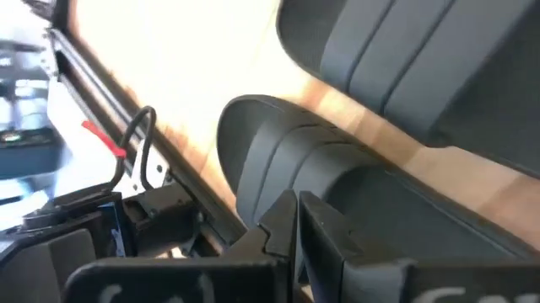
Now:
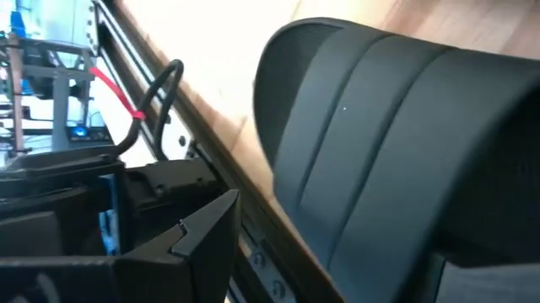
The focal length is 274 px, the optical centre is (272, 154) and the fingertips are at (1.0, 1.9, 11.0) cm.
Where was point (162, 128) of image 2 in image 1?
[146, 164]
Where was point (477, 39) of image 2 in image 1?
[347, 116]
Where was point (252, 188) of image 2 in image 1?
[219, 202]
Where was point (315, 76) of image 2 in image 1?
[258, 145]
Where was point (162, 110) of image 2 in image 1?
[143, 149]
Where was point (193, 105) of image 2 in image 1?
[164, 136]
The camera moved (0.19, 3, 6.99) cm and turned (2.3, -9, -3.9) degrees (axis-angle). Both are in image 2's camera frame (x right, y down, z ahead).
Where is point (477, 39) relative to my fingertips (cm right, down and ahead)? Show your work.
In image 1: (347, 116)
Lens distortion: small
Without the rotation = (347, 116) rotated by (-2.3, 9, 3.9) degrees = (397, 132)
Shift in y = 132 - 39 = 93 px
Pixels from centre = 132 - 154 = -22 px
Depth = (focal length * move down - pixels from centre * move ahead) / shift = (274 * 3 - (-22) * 6.99) / 93 = (822 - (-153.78)) / 93 = 975.78 / 93 = 10.5 cm
Right of the camera = (x - centre x) * depth / focal length = (477 - 272) * 10.5 / 274 = 7.9 cm
Down from the camera = (y - centre y) * depth / focal length = (39 - 154) * 10.5 / 274 = -4.4 cm
Offset = (right, down, depth) - fingertips = (7.9, -4.4, 10.5) - (1.0, 1.9, 11.0) = (6.9, -6.3, -0.5) cm
Would closing now pinch that exact spot? no
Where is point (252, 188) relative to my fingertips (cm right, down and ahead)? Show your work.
In image 1: (219, 202)
Lens distortion: small
Without the rotation = (219, 202) rotated by (-2.3, 9, 3.9) degrees = (259, 210)
Shift in y = 210 - 188 = 22 px
Pixels from centre = 210 - 154 = 56 px
Depth = (focal length * move down - pixels from centre * move ahead) / shift = (274 * 3 - 56 * 6.99) / 22 = (822 - 391.44) / 22 = 430.56 / 22 = 19.6 cm
Right of the camera = (x - centre x) * depth / focal length = (252 - 272) * 19.6 / 274 = -1.4 cm
Down from the camera = (y - centre y) * depth / focal length = (188 - 154) * 19.6 / 274 = 2.4 cm
Offset = (right, down, depth) - fingertips = (-1.4, 2.4, 19.6) - (1.0, 1.9, 11.0) = (-2.4, 0.5, 8.6) cm
Would closing now pinch that exact spot? no
